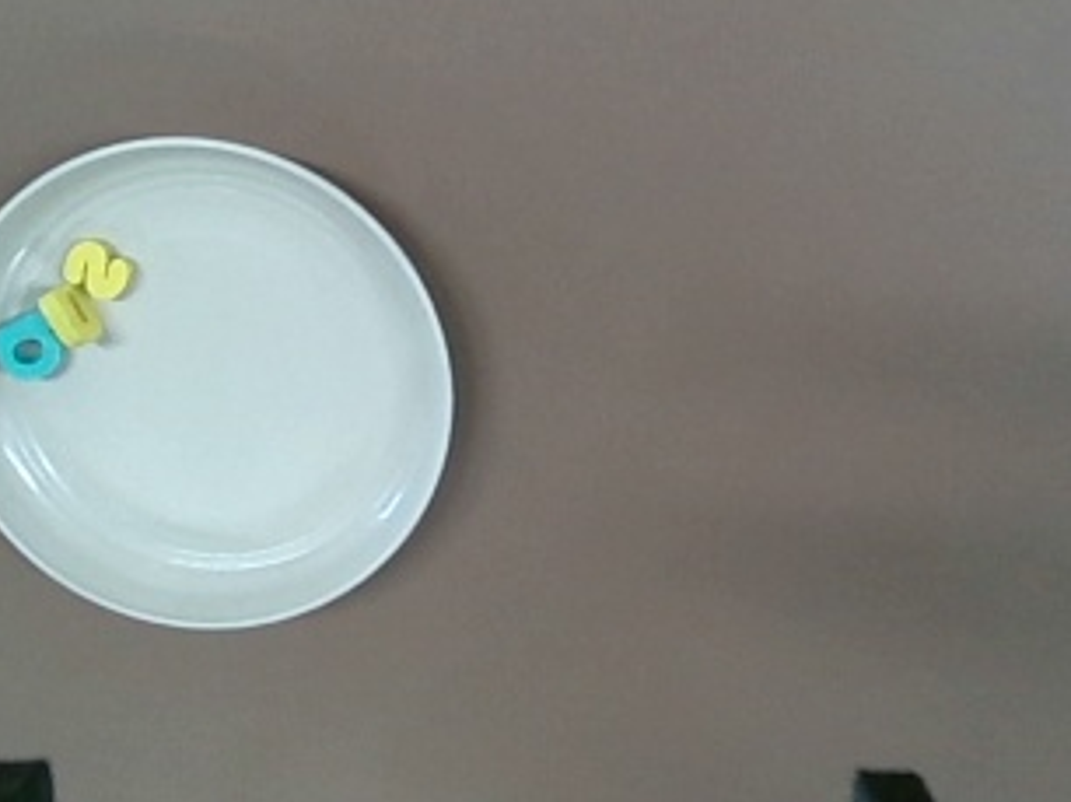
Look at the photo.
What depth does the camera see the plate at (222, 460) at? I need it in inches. 21.7 inches
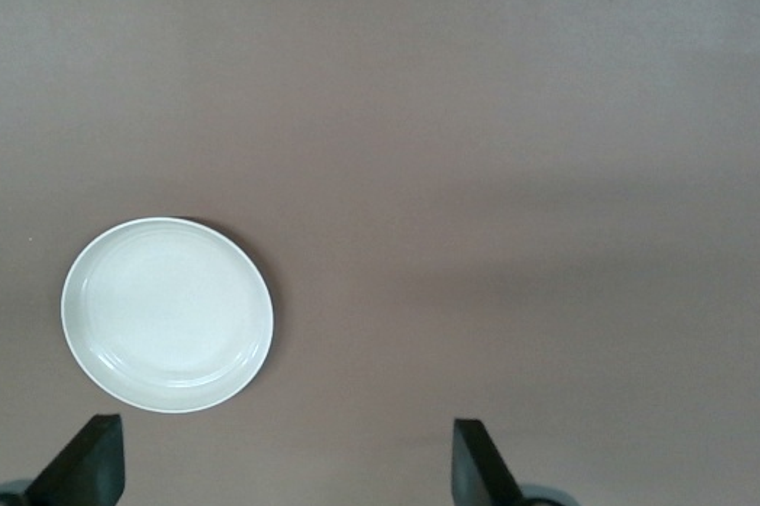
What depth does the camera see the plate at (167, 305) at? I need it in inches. 21.6 inches
